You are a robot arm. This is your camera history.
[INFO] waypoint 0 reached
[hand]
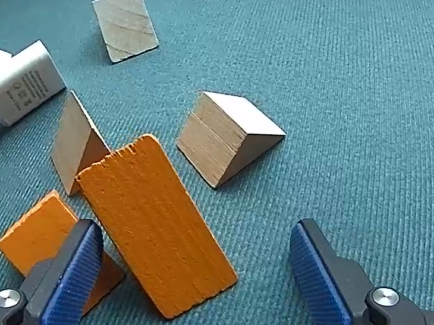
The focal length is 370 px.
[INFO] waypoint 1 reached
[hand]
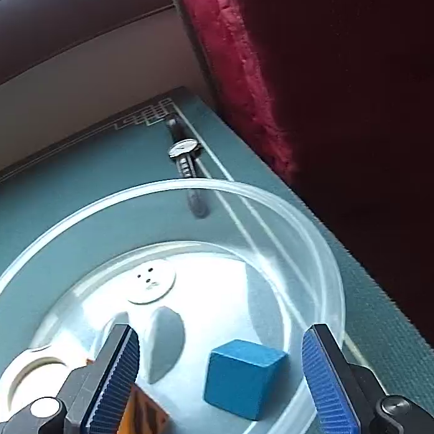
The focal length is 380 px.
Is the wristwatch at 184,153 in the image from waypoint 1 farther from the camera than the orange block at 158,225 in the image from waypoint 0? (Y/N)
Y

